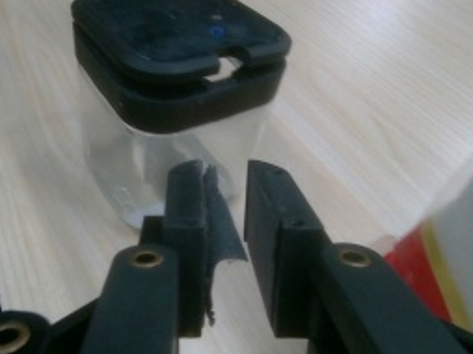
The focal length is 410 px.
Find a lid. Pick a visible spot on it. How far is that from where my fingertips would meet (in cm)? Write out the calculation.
Where the fingertips would meet: pixel (219, 196), depth ≈ 11.2 cm
Lid: pixel (162, 27), depth ≈ 15.1 cm
Forward = object depth - fingertip depth = 15.1 - 11.2 = 3.9 cm
Right of the fingertips ≈ -1.8 cm
Down from the fingertips ≈ -6.1 cm
Distance = √(forward² + right² + down²) = √(3.9² + (-1.8)² + (-6.1)²) = 7.5 cm
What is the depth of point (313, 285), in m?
0.071
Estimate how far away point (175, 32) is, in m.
0.149
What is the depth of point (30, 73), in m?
0.268
